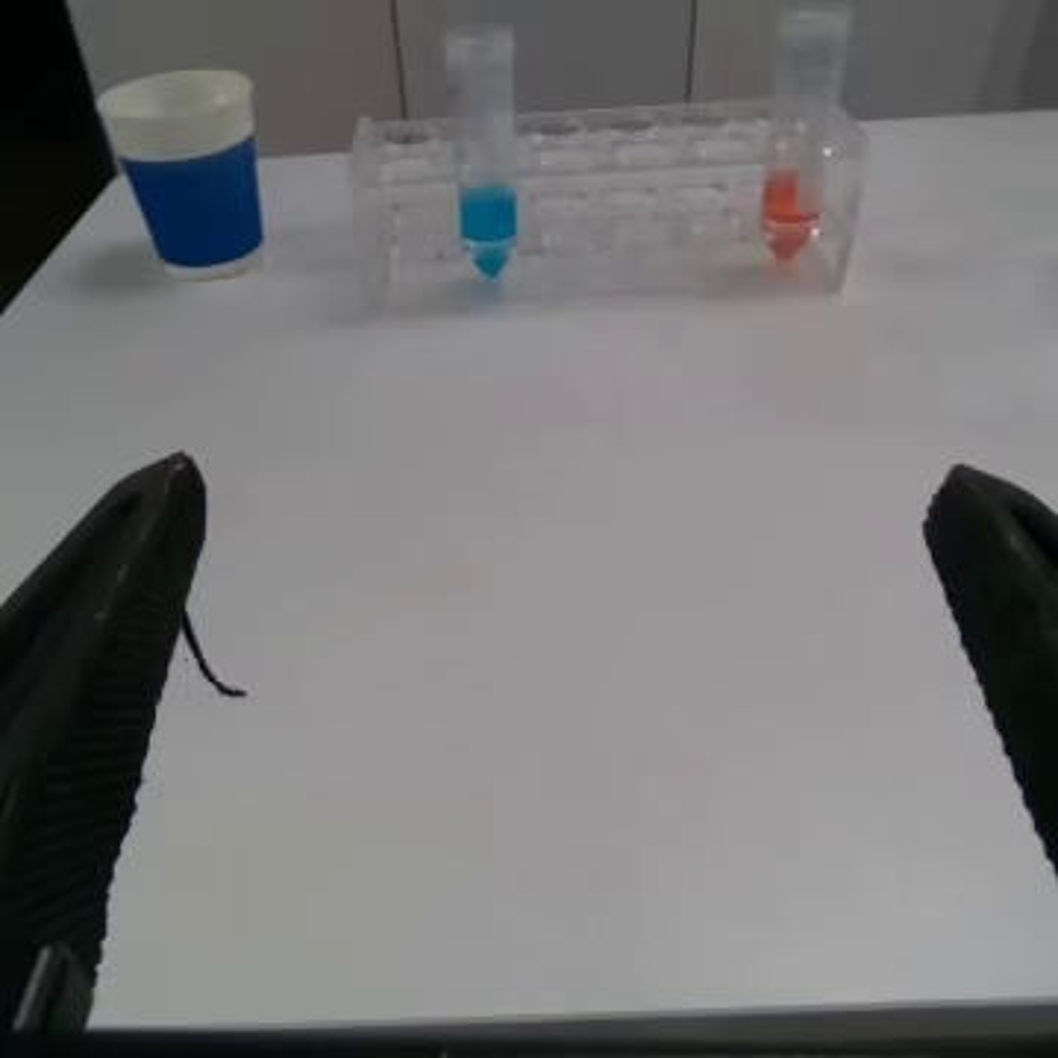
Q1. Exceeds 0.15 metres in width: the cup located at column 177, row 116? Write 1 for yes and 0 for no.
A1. 0

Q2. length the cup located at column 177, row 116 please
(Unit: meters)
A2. 0.105

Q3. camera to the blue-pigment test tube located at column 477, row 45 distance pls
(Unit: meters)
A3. 0.413

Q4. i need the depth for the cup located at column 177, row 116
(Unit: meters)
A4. 0.454

